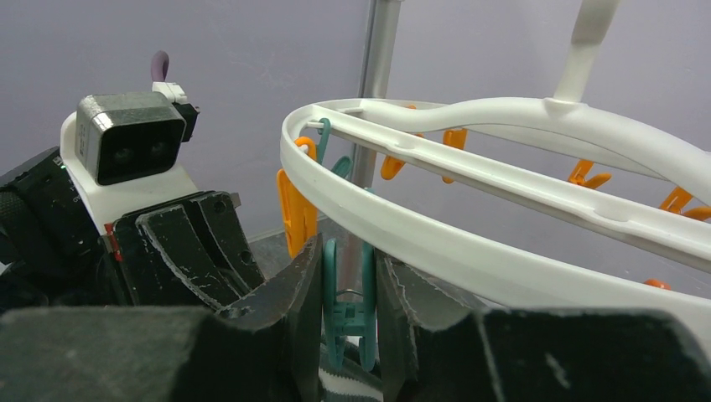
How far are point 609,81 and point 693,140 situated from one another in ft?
0.410

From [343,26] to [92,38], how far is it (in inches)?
17.51

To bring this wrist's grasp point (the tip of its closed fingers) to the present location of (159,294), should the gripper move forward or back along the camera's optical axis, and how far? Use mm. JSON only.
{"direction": "forward", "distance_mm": 36}

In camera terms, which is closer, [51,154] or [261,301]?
[261,301]

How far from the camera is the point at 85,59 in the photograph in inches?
20.77

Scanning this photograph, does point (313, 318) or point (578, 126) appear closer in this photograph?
point (313, 318)

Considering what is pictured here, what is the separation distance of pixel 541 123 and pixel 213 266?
0.697 feet

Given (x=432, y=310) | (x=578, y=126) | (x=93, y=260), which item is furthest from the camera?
(x=93, y=260)

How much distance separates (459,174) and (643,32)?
46.3 centimetres

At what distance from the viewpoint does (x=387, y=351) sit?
9.6cm

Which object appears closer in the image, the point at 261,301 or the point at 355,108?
the point at 261,301

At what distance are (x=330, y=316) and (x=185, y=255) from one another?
9.6 cm

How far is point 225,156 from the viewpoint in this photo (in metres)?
0.741

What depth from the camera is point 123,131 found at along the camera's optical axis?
0.548 ft

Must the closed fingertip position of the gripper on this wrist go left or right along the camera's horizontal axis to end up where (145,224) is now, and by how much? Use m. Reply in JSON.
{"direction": "left", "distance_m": 0.101}

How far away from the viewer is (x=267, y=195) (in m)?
0.851

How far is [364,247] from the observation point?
0.433 feet

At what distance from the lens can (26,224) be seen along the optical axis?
212 millimetres

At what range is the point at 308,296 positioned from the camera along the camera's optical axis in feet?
0.298

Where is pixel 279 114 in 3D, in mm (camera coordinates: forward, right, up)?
(767, -157, 186)

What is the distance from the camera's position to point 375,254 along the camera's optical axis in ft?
0.415

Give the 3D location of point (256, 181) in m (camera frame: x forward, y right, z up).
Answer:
(0.815, -0.217, 0.047)

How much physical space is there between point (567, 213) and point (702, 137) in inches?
17.40

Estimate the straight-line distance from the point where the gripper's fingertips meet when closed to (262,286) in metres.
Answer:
0.062

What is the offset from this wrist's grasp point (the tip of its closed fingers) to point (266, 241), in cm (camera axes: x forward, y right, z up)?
(64.1, -18.9, -6.9)

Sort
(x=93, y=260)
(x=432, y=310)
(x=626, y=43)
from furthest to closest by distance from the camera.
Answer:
(x=626, y=43)
(x=93, y=260)
(x=432, y=310)

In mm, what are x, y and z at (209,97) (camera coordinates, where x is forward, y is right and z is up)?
(661, -265, 192)
